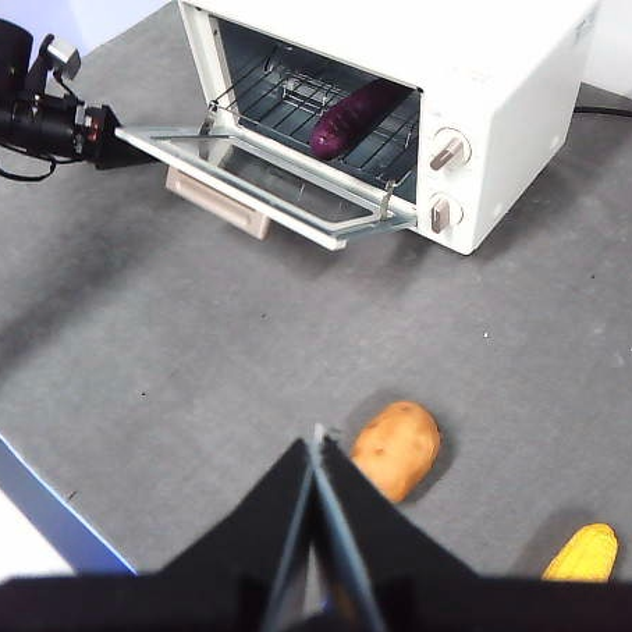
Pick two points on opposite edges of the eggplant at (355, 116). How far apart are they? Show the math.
Actual size ≈ 4.6 cm
Endpoints: (340, 99), (370, 132)
Size in the image = sqrt((370 - 340)^2 + (132 - 99)^2) = 45 px
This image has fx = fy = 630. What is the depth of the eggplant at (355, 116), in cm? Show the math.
Distance = focal length * actual size / size in the image = 630 * 4.6 / 45 = 64.4 cm
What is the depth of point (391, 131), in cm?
73.4
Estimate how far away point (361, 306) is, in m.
0.646
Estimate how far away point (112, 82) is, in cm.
90.5
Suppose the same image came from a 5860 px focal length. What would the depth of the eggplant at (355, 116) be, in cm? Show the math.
Distance = focal length * actual size / size in the image = 5860 * 4.6 / 45 = 599.0 cm
